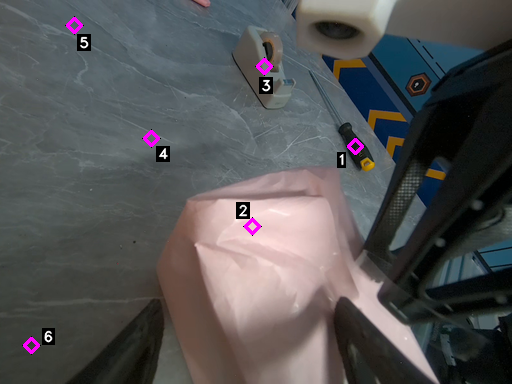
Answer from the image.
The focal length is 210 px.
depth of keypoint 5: 23.2 centimetres
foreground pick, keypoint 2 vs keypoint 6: keypoint 2
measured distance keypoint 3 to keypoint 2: 31.2 centimetres
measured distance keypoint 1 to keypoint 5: 44.2 centimetres
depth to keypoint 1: 41.4 centimetres
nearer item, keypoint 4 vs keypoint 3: keypoint 4
